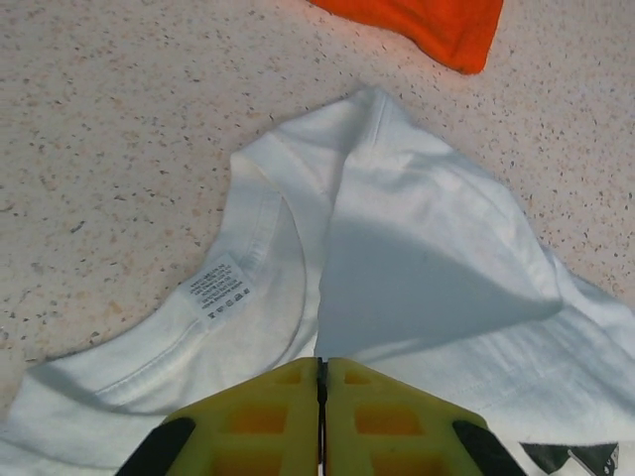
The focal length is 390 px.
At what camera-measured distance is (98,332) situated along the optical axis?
7.13 inches

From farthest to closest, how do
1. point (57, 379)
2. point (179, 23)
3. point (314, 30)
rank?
point (314, 30) → point (179, 23) → point (57, 379)

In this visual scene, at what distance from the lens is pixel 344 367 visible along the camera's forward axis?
0.08 metres

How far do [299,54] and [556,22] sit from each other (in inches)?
8.85

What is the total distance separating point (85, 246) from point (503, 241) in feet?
0.74

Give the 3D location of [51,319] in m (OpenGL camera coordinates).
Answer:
(-0.124, -0.038, -0.178)

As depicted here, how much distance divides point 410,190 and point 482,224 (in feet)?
0.15

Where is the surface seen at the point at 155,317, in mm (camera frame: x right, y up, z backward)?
(-79, -39, -187)

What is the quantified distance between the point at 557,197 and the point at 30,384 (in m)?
0.32

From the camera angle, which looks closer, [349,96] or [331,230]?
[331,230]

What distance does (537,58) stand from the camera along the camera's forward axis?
11.68 inches

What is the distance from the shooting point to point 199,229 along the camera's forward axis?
0.20m

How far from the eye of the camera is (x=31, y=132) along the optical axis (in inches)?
7.81

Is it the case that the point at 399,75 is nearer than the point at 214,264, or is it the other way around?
the point at 214,264

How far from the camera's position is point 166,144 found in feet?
0.70

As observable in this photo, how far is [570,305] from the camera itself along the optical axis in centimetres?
22.1

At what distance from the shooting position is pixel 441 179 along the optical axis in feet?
0.73
